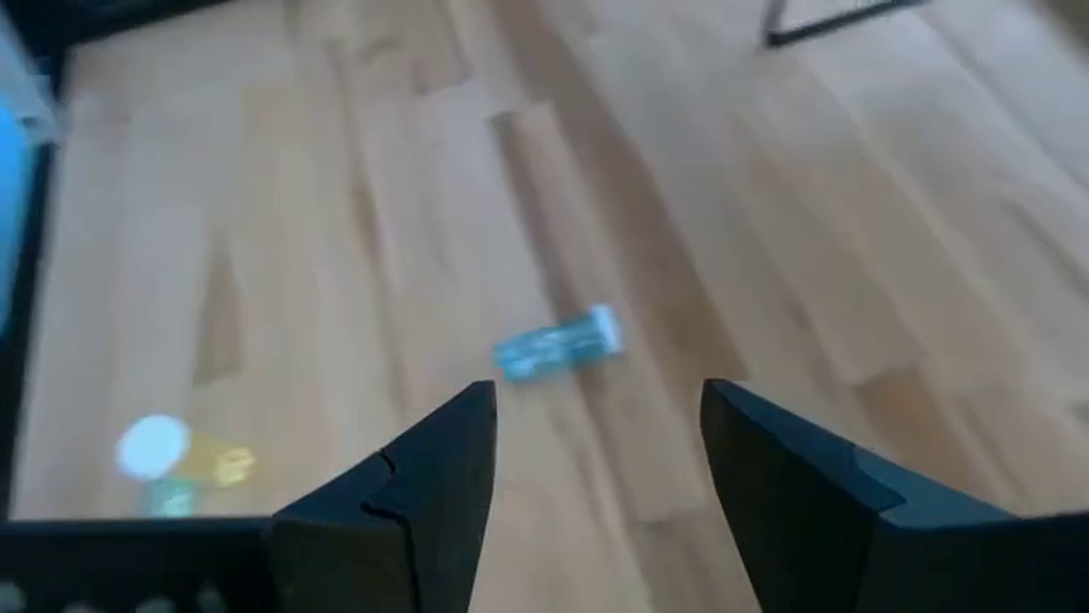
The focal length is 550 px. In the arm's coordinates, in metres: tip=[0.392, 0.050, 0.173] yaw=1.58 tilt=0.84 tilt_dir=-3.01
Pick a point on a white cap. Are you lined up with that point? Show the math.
White cap: pixel (153, 445)
Where the gripper would land if lowered vertically: (625, 510)
Offset right in the image: about -0.205 m
Offset up in the image: about 0.021 m
Image right, in the arm's axes = (cos(yaw), sin(yaw)) = (cos(1.58), sin(1.58)) = (-0.009, 1.000)
Image up, in the arm's axes = (-sin(yaw), cos(yaw)) = (-1.000, -0.009)
Move = offset right * image right + offset up * image up = -0.205 * (-0.009, 1.000) + 0.021 * (-1.000, -0.009) = (-0.019, -0.205) m
New position = tip + move = (0.392, 0.050) + (-0.019, -0.205) = (0.373, -0.155) m
Distance to move = sqrt((-0.019)^2 + (-0.205)^2) = 0.206 m
Lined up (within 0.02 m)? 0.206 >= 0.02, so no
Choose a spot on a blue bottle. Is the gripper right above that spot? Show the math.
Blue bottle: pixel (550, 349)
Where the gripper would land if lowered vertically: (625, 510)
Offset right in the image: about -0.035 m
Offset up in the image: about 0.080 m
Image right, in the arm's axes = (cos(yaw), sin(yaw)) = (cos(1.58), sin(1.58)) = (-0.009, 1.000)
Image up, in the arm's axes = (-sin(yaw), cos(yaw)) = (-1.000, -0.009)
Move = offset right * image right + offset up * image up = -0.035 * (-0.009, 1.000) + 0.080 * (-1.000, -0.009) = (-0.080, -0.036) m
New position = tip + move = (0.392, 0.050) + (-0.080, -0.036) = (0.312, 0.014) m
Distance to move = sqrt((-0.080)^2 + (-0.036)^2) = 0.088 m
Lined up (within 0.02 m)? 0.088 >= 0.02, so no
